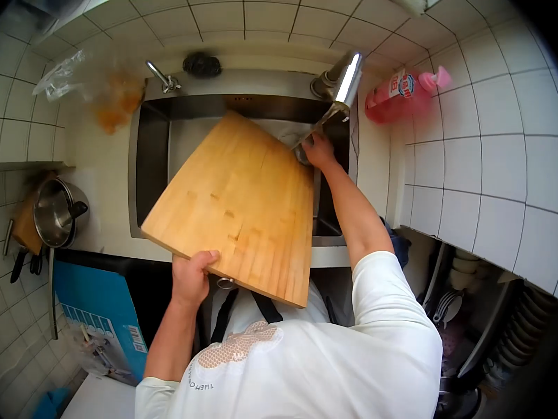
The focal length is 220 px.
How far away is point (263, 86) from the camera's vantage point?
1.544 feet

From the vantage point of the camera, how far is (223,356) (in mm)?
253

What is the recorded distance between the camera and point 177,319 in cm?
27.0

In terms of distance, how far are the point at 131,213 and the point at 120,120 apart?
9.88 inches

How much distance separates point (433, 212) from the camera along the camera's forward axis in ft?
1.297

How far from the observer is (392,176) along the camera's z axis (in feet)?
1.676

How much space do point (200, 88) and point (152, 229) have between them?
0.386 meters

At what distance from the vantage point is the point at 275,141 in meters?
0.614

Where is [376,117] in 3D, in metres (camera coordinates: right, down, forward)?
(0.257, -0.240, 0.483)

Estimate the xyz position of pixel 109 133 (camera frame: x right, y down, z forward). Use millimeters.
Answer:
(-446, -212, 415)

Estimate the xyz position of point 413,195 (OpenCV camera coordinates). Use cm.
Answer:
(32.8, -3.5, 44.9)

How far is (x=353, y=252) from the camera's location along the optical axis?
1.185 ft

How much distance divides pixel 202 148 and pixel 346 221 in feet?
1.071

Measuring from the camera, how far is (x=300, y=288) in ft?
1.276

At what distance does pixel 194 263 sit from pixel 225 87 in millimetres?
425

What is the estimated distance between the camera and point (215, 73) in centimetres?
42.3
